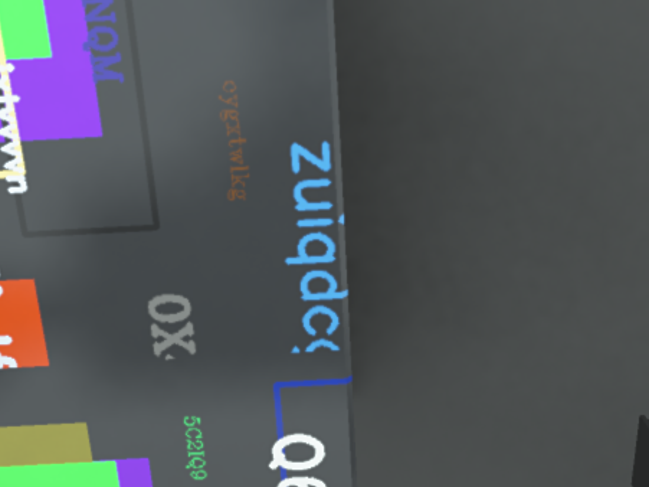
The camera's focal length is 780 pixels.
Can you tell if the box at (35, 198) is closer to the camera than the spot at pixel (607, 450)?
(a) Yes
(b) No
(a) Yes
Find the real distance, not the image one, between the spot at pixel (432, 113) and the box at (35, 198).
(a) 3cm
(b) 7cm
(b) 7cm
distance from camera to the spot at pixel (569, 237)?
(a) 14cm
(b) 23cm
(a) 14cm
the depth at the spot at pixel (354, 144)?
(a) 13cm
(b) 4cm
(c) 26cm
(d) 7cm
(a) 13cm
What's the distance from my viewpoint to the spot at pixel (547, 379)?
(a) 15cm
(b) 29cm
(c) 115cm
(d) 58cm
(a) 15cm
